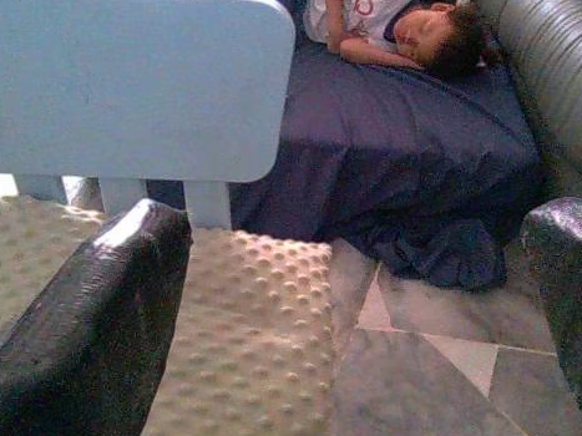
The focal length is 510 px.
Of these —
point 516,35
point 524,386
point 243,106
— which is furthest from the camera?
point 516,35

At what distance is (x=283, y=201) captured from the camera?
3.385 ft

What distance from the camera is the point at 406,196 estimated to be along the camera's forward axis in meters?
0.99

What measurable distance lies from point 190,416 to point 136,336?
37.8 centimetres

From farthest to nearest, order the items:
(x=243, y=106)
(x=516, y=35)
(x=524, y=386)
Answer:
(x=516, y=35) → (x=524, y=386) → (x=243, y=106)

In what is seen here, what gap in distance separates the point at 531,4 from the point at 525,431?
844 mm

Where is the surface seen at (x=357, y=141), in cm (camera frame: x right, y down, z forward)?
(12.6, -14.5, 94.9)

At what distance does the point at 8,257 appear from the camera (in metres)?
0.51

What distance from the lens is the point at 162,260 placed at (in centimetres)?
8.8

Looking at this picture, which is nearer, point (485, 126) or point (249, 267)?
point (249, 267)

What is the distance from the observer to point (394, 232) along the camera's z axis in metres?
1.04

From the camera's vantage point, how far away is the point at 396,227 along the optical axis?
104.0 cm

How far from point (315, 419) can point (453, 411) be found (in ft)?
1.69

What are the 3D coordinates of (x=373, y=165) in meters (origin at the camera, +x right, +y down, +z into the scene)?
(0.159, -0.101, 0.960)

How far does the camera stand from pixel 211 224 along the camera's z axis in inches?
22.75

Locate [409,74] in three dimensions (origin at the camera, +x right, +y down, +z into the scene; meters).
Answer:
(0.267, -0.324, 1.108)

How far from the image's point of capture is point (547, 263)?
9.3 cm

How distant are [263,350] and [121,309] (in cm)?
39.9

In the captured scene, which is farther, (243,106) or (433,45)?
(433,45)

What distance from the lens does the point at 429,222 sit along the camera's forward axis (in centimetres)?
102.7

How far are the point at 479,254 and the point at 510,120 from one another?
277 millimetres
